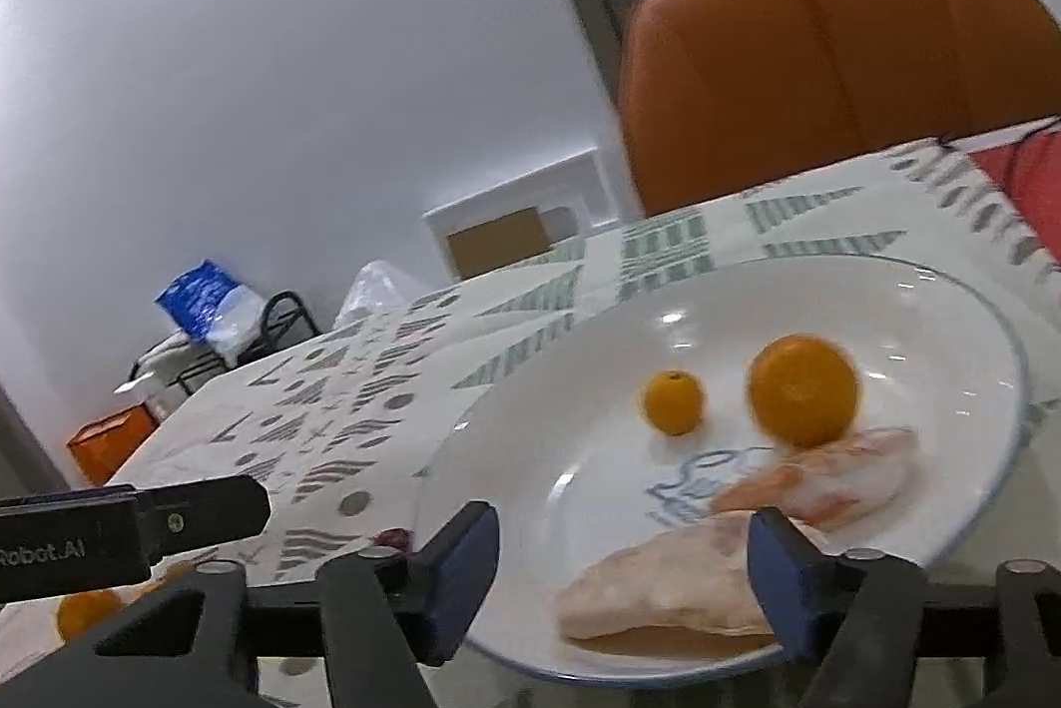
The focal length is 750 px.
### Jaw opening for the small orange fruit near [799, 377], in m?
0.04

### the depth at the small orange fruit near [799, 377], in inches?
9

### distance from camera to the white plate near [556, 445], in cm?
30

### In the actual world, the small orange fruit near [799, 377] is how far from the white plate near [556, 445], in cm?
11

